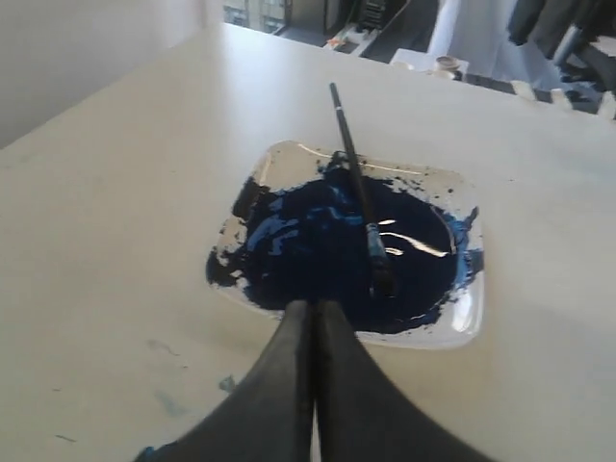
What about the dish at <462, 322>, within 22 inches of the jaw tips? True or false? True.
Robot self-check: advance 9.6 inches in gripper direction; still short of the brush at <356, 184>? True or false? True.
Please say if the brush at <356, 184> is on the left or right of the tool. right
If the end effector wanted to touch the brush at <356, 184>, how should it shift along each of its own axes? 2.0 inches to the right / 3.2 inches down / 15.1 inches forward.
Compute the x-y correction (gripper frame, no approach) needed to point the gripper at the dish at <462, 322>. 4.9 inches to the right / 5.9 inches down.
